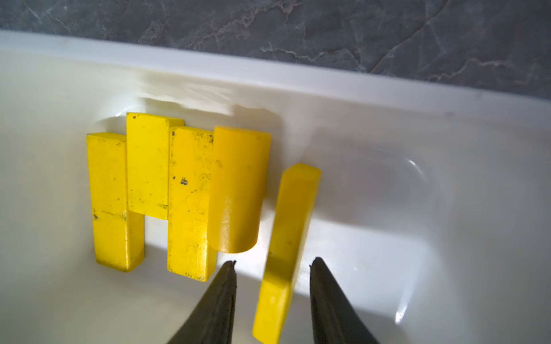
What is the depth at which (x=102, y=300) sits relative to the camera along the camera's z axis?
13.5 cm

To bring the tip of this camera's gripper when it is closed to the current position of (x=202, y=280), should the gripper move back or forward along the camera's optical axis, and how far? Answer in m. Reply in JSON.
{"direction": "forward", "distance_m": 0.030}

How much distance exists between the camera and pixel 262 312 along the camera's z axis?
10.1 cm

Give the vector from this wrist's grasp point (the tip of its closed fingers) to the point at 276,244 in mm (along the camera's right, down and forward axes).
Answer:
(2, -16, -3)

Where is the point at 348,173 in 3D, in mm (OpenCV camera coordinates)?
(44, 4, 110)

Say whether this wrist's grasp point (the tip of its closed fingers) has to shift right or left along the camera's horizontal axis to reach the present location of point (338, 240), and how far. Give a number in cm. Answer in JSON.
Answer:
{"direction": "right", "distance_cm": 4.1}

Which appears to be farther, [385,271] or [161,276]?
[161,276]

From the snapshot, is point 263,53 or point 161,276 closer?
point 263,53

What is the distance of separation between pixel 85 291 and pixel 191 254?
0.086 meters

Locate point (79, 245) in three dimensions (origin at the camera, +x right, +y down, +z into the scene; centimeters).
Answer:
(-14.1, 5.4, 14.2)

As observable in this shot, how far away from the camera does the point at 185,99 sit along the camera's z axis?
122mm

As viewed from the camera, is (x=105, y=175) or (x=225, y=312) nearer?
(x=225, y=312)

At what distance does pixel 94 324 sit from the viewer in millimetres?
125

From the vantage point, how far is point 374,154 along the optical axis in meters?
0.106

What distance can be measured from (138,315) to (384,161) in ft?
0.614

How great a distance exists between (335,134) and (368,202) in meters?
0.041

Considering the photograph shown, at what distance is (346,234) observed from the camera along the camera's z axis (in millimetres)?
117

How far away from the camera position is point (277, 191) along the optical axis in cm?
12.1

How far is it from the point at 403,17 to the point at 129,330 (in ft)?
0.770

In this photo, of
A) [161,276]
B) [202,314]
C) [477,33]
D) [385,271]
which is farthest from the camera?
[161,276]

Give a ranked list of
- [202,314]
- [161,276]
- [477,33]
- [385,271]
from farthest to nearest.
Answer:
[161,276]
[385,271]
[477,33]
[202,314]

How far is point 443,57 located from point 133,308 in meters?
0.238

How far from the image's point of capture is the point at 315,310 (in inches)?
3.58

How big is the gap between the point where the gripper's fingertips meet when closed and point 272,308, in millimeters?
17

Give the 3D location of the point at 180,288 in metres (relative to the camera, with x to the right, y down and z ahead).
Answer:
(-0.070, 0.089, 0.150)

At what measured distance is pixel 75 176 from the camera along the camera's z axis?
0.131m

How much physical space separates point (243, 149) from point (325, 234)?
0.237 feet
